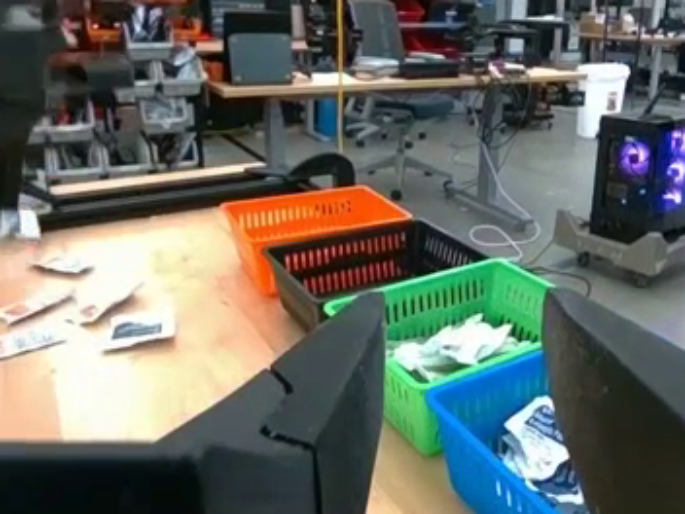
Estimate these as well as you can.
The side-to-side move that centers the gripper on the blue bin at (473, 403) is 27 mm to the right.
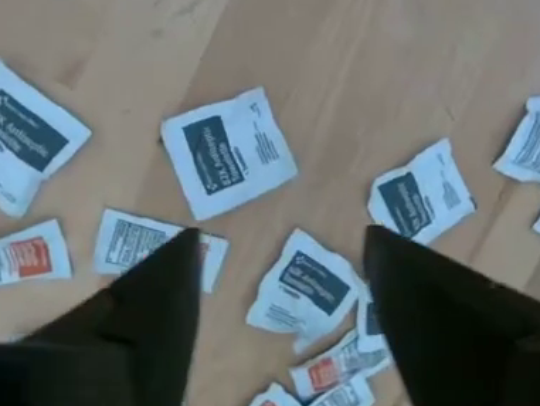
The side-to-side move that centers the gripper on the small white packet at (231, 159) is 14 mm to the left.
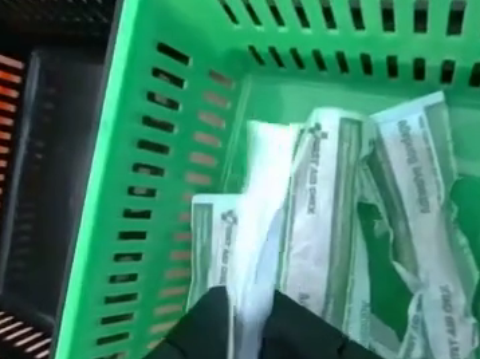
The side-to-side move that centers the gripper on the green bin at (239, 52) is 4 mm to the right.
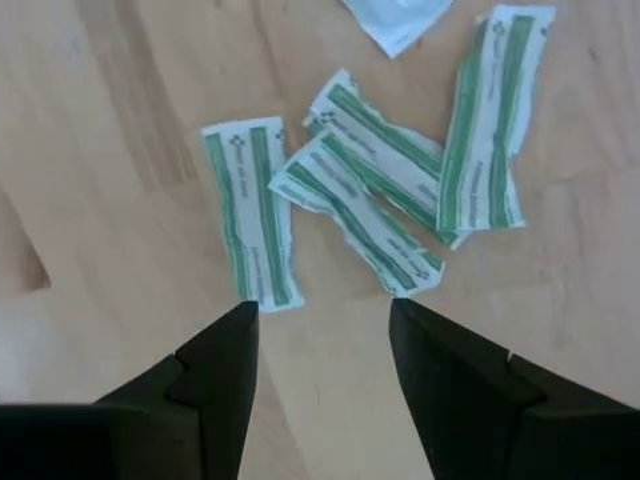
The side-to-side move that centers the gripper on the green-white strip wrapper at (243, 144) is 27 mm to the left.
